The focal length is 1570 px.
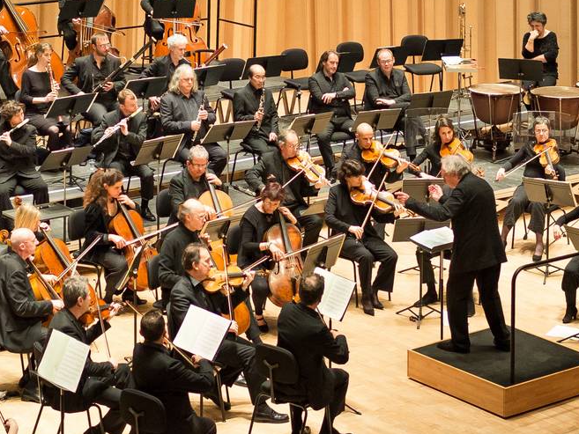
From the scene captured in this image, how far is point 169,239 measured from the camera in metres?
8.81

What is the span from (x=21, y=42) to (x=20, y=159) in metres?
1.78

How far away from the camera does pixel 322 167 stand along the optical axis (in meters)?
12.0

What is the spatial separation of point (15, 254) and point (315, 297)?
1633mm

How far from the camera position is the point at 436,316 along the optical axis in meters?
9.96

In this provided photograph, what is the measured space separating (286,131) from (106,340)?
2.47m

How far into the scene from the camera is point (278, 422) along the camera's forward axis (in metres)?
8.27

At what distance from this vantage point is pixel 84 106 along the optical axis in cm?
1124

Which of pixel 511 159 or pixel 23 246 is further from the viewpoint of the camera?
pixel 511 159

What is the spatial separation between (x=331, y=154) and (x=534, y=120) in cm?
198

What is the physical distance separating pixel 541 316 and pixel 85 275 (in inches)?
115

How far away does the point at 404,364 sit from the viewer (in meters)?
9.15

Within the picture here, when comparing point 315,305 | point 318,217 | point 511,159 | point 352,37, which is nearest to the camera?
point 315,305

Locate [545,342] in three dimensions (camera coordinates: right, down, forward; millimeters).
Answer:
(1469, 718, 9056)

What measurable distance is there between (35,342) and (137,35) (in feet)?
22.9

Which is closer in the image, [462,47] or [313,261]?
[313,261]

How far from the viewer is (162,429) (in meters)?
6.94

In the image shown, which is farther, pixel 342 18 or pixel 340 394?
pixel 342 18

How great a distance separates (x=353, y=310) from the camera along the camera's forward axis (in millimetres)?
10069

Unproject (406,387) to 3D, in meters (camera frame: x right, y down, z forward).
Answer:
(0.65, 0.95, 8.78)

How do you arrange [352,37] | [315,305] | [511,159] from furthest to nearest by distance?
[352,37] > [511,159] > [315,305]

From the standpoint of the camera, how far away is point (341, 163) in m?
10.0

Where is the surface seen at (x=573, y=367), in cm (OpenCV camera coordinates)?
(155, 82, 860)
